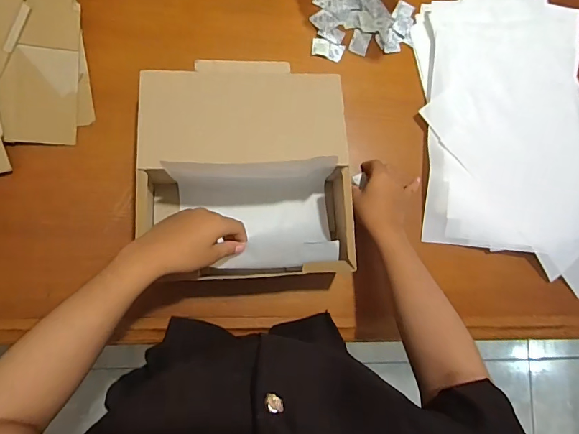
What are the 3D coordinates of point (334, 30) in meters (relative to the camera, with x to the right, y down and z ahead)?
(0.072, -0.298, 0.642)

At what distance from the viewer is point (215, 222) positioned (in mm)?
431

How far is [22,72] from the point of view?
21.81 inches

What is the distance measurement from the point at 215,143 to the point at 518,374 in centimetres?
137.2

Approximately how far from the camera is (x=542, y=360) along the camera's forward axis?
137.2cm

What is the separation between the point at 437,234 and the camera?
624 mm

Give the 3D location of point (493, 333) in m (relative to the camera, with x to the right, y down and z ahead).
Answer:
(0.335, 0.192, 0.660)

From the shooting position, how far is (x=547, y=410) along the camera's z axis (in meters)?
1.353

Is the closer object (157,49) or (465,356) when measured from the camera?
(465,356)

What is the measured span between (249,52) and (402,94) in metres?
0.254

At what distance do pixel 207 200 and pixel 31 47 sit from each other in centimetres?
32.0

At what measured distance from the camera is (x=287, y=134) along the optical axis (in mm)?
521

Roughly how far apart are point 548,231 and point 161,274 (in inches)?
23.43

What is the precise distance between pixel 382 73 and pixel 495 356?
1133 millimetres

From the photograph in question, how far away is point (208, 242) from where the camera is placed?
1.388 feet

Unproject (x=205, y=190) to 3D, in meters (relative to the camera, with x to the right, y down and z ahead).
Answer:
(-0.123, -0.040, 0.591)

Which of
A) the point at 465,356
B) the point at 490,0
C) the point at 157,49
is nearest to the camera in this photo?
the point at 465,356

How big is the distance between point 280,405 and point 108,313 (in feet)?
0.638

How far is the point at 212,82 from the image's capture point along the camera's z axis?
529 mm

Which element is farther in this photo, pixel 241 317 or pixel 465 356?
pixel 241 317

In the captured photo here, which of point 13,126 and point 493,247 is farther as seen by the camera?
point 493,247

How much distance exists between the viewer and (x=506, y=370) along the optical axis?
1.365 metres

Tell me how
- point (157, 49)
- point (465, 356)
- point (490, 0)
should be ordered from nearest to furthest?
1. point (465, 356)
2. point (157, 49)
3. point (490, 0)
